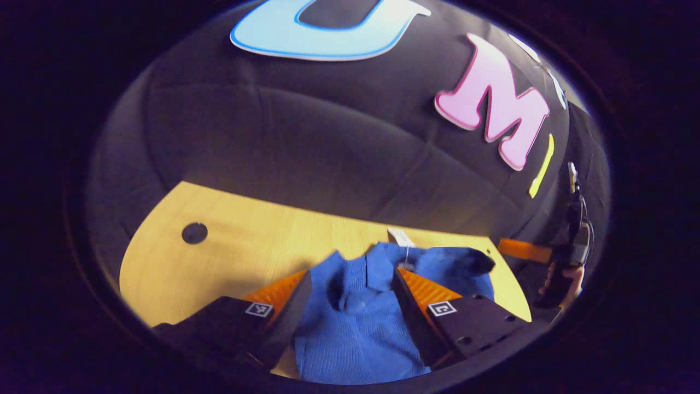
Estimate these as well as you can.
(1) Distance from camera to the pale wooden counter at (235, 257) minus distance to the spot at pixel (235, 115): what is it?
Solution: 7.5 cm.
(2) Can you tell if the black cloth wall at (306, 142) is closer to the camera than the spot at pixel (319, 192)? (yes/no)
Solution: Yes.
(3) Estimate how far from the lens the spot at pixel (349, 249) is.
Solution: 36.6 cm.
